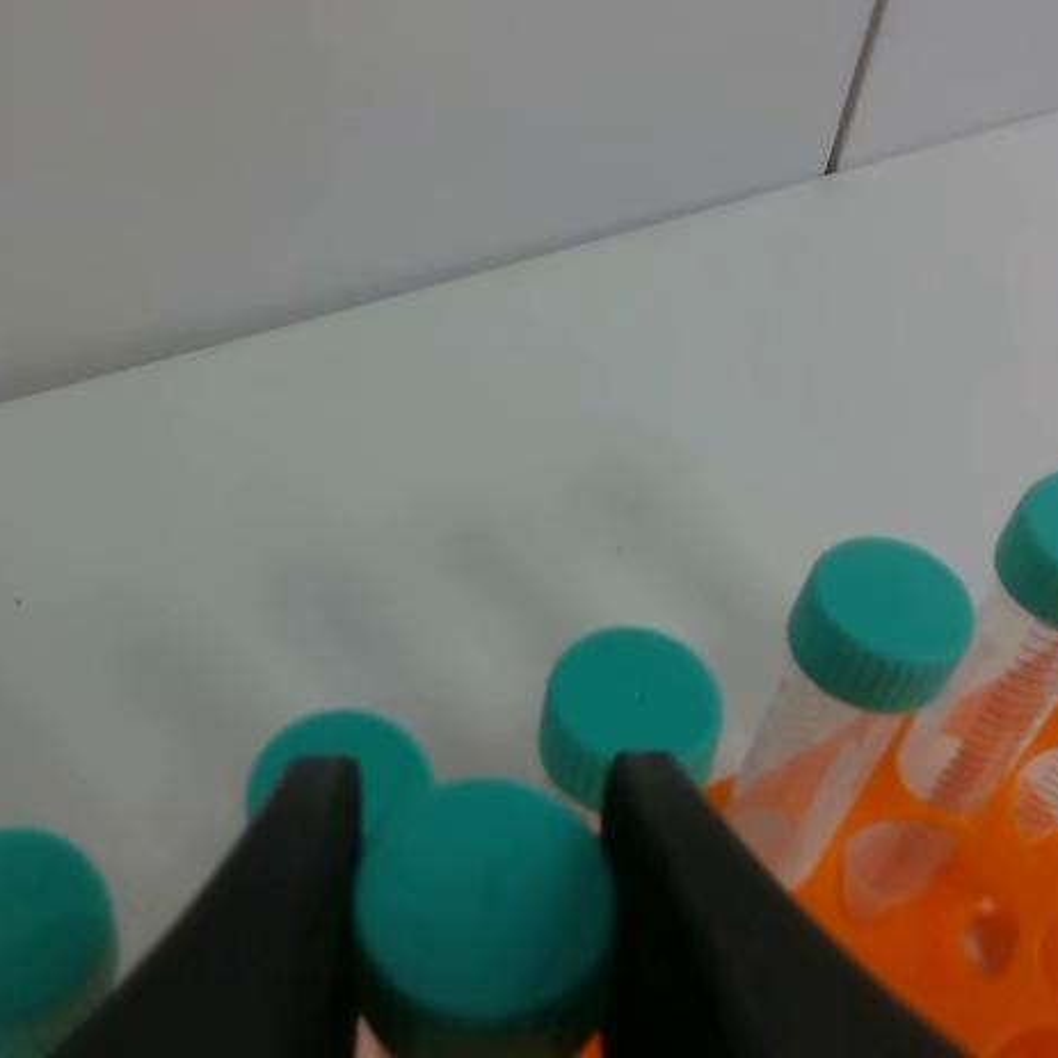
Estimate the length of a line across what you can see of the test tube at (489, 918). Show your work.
True span ≈ 1.9 cm
Edges: (355, 918), (613, 918)
Span in pixels = 613 - 355 = 258 px
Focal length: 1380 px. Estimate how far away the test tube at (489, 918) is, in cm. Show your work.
Distance from the camera = focal length · true span / span in pixels = 1380 · 1.9 / 258 = 10.2 cm
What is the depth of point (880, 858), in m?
0.241
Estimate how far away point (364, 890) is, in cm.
10.3
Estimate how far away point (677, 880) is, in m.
0.097
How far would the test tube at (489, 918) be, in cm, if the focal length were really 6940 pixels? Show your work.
Distance from the camera = focal length · true span / span in pixels = 6940 · 1.9 / 258 = 51.1 cm
